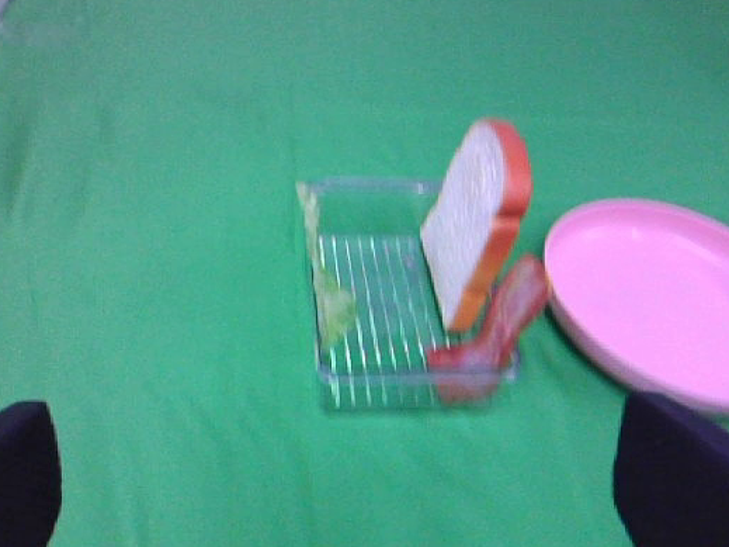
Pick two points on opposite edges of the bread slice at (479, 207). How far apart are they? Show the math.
Real size ≈ 14.3 cm
Edge pixels: (437, 302), (515, 130)
Apparent size = √((515 − 437)² + (302 − 130)²) = 189 px
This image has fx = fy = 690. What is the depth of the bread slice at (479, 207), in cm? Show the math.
Depth = focal length × real size ÷ apparent size = 690 × 14.3 ÷ 189 = 52.2 cm
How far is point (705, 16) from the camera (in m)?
1.024
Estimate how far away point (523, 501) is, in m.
0.437
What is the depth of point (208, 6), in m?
0.899
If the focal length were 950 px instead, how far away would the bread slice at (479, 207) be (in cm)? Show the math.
Depth = focal length × real size ÷ apparent size = 950 × 14.3 ÷ 189 = 71.9 cm
